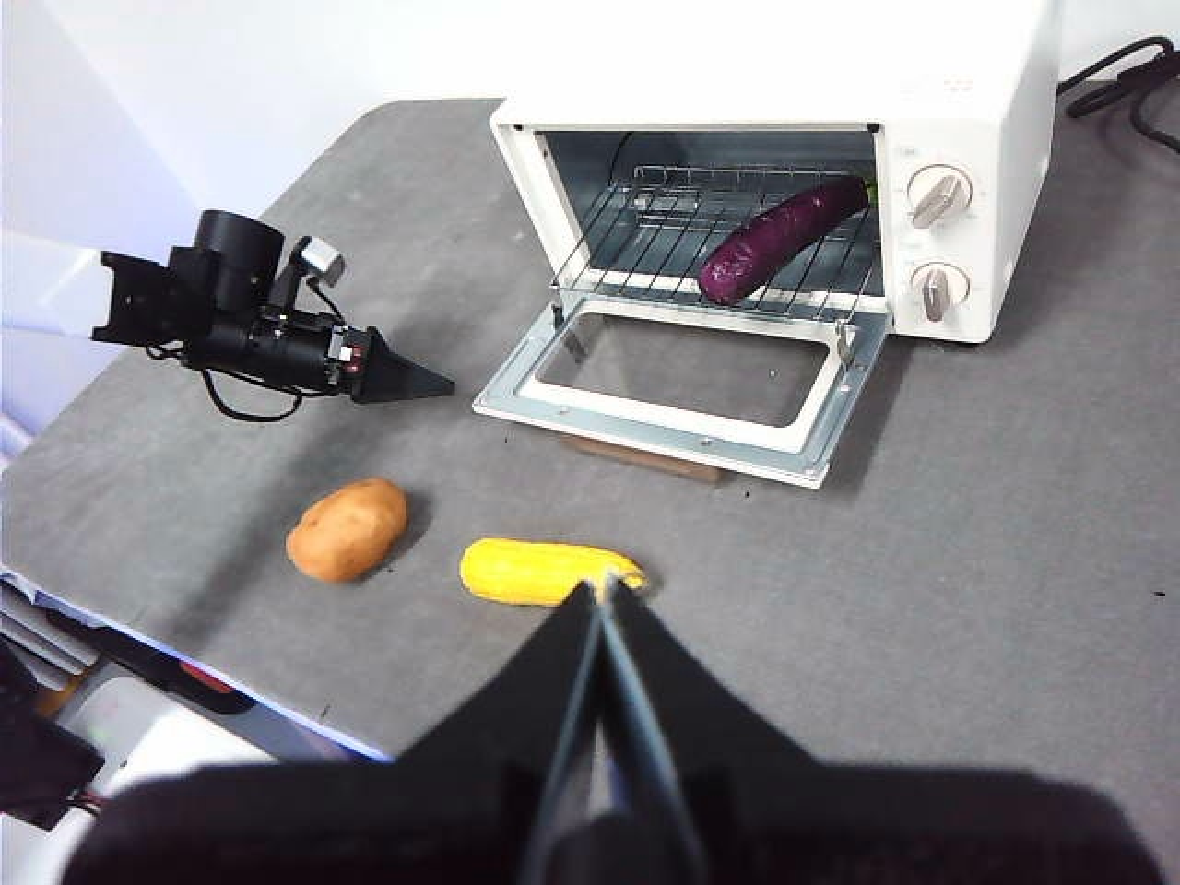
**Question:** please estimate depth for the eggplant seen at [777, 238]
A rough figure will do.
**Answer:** 57 cm

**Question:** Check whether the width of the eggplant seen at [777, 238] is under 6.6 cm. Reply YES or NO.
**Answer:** YES

